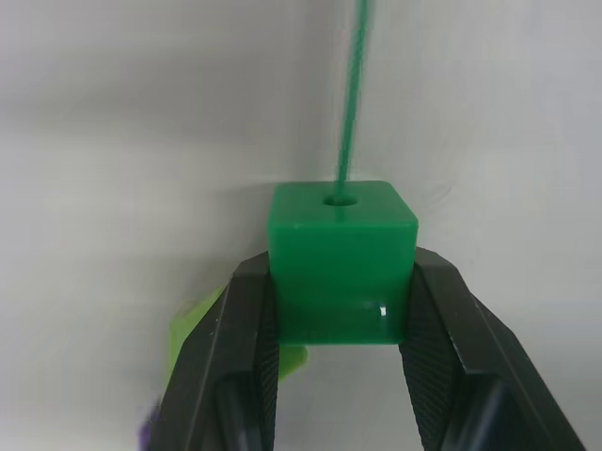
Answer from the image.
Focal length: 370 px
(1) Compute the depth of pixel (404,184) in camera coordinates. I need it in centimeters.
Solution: 9.4
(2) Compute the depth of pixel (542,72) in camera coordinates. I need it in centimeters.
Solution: 8.3
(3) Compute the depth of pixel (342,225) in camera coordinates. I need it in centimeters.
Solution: 7.0
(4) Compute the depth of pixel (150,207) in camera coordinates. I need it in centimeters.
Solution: 9.9
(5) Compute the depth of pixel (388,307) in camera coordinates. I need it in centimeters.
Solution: 7.6
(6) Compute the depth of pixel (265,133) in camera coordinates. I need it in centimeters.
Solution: 9.0
